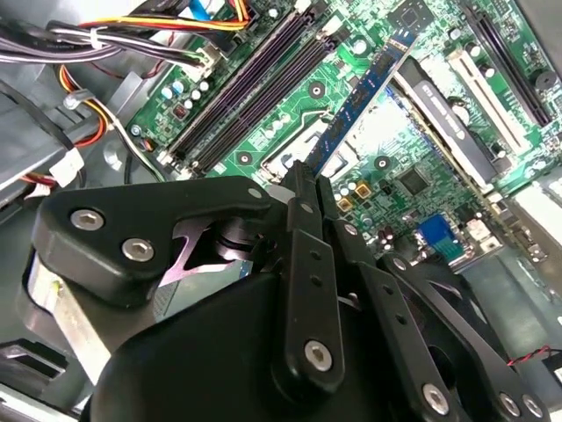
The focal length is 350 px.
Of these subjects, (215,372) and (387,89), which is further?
(387,89)

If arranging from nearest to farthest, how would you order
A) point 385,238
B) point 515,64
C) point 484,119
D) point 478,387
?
point 478,387 < point 515,64 < point 484,119 < point 385,238

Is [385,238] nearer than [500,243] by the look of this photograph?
No

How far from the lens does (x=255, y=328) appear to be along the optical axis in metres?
0.07

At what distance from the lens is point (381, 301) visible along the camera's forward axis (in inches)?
3.51

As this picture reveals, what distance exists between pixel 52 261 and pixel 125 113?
22.4 cm

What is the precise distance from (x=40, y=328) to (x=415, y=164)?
25.2 centimetres

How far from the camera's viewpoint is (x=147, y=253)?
74 millimetres

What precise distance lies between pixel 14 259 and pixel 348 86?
0.881 ft

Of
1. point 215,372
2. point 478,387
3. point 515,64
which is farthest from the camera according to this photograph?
point 515,64

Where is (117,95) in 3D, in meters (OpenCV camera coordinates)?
(-0.122, -0.084, 0.258)

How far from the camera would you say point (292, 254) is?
9.1 cm

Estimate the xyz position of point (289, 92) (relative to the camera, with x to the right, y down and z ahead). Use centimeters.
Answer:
(0.7, -8.0, 24.2)

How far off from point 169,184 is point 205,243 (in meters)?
0.02

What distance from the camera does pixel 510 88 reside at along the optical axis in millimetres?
227

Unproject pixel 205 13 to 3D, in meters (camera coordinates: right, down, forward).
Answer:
(-0.040, -0.106, 0.188)

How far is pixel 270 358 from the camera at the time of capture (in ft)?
0.22

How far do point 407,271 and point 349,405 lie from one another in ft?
0.22

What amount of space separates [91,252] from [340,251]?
74 mm

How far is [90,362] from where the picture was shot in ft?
0.23

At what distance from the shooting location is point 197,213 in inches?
3.73

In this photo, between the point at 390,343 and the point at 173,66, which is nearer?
the point at 390,343

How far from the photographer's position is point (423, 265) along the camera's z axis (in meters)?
0.25
